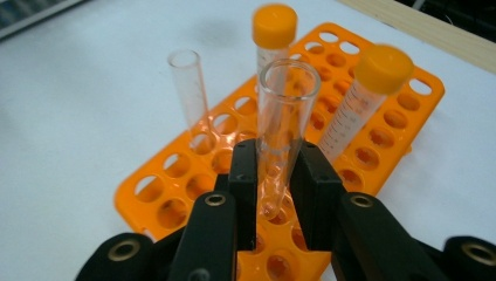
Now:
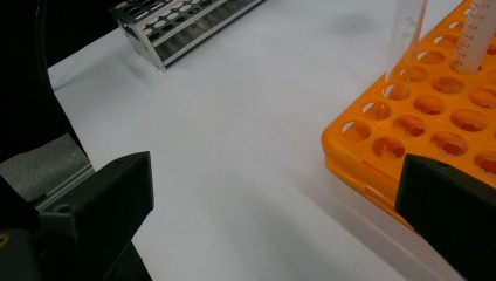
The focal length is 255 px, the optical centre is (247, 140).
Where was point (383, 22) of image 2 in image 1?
[244, 38]
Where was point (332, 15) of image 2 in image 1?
[201, 18]
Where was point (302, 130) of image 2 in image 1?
[131, 160]
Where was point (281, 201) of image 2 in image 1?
[86, 247]
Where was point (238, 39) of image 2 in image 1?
[91, 25]
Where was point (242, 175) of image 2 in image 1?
[51, 212]
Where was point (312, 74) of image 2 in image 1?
[160, 89]
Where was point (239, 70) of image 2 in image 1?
[81, 71]
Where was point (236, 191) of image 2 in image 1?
[39, 233]
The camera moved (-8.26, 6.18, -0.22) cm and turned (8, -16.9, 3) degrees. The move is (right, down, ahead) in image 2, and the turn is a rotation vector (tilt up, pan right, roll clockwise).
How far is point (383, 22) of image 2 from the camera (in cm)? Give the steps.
Same point in image 1: (244, 38)
Lens distortion: small
With the camera's turn undone = (244, 38) rotated by (-8, 16.9, -3) degrees = (315, 73)
Shift in x = 315 − 383 = -68 px
Pixels from centre = 315 − 247 = 68 px
Depth = (focal length × move right − pixels from centre × move ahead) / shift = (255 × (-8.26) − 68 × (-0.22)) / (-68) = (-2106.3 − (-14.96)) / (-68) = -2091.34 / (-68) = 30.8 cm
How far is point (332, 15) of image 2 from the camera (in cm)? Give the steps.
Same point in image 1: (201, 18)
Lens distortion: small
With the camera's turn undone = (201, 18) rotated by (-8, 16.9, -3) degrees = (272, 61)
Shift in x = 272 − 332 = -60 px
Pixels from centre = 272 − 247 = 25 px
Depth = (focal length × move right − pixels from centre × move ahead) / shift = (255 × (-8.26) − 25 × (-0.22)) / (-60) = (-2106.3 − (-5.5)) / (-60) = -2100.8 / (-60) = 35.0 cm
